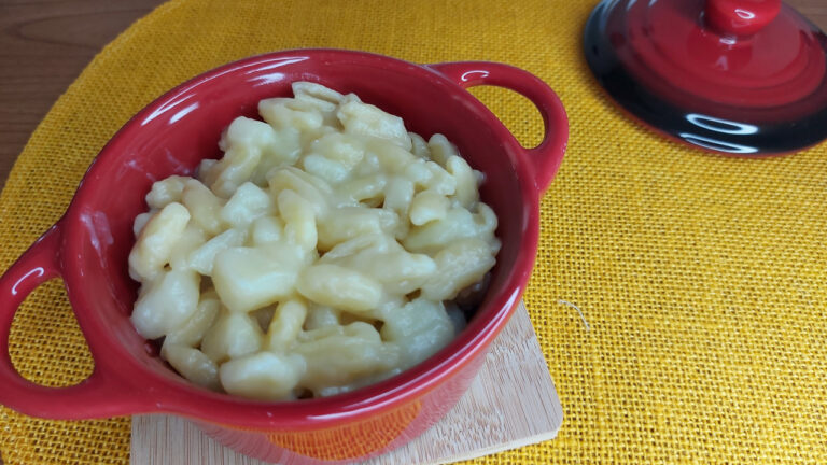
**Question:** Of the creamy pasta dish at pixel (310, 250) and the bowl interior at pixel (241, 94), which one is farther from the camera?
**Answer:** The bowl interior.

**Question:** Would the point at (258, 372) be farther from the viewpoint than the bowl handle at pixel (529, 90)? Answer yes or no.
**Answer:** No.

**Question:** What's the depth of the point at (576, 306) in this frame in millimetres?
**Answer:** 235 mm.

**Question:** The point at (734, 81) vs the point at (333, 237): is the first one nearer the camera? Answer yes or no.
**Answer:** No.

